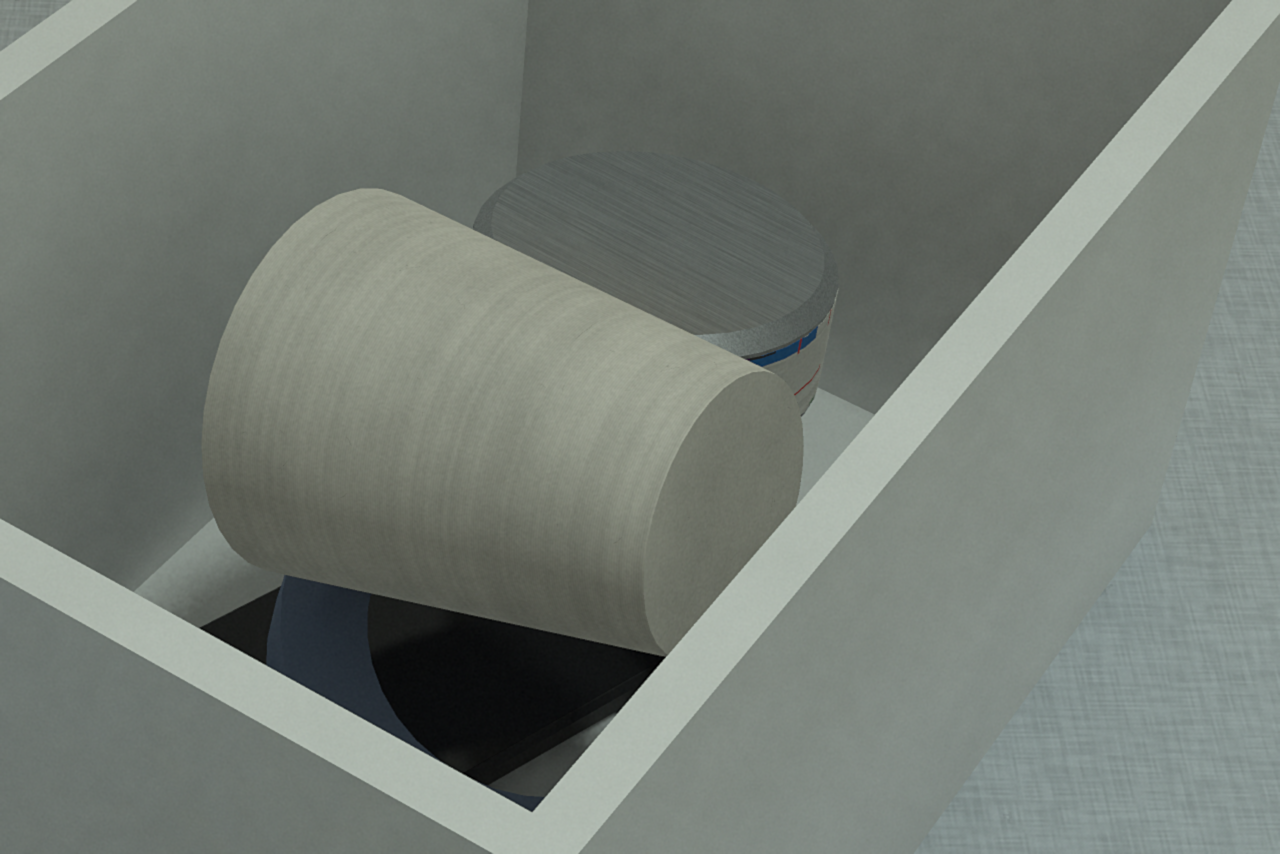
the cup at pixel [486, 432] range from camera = 22.5 in
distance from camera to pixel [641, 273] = 26.4 in
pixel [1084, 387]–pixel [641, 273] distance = 4.2 in
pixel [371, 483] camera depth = 23.0 in
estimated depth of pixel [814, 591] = 20.0 in
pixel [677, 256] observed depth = 26.7 in
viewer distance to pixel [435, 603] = 23.7 in
